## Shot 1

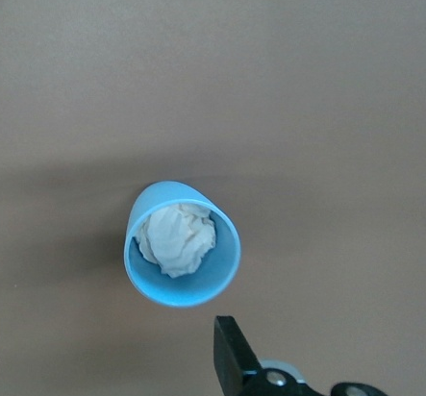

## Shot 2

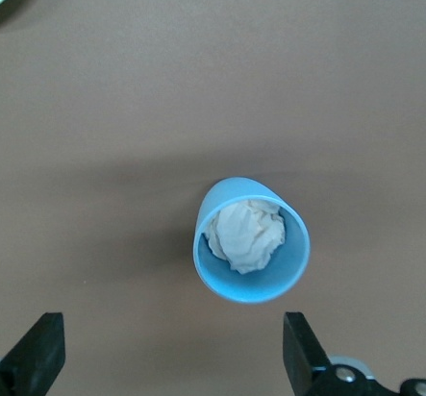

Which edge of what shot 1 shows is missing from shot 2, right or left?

Right.

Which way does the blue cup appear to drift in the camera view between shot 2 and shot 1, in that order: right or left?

Left.

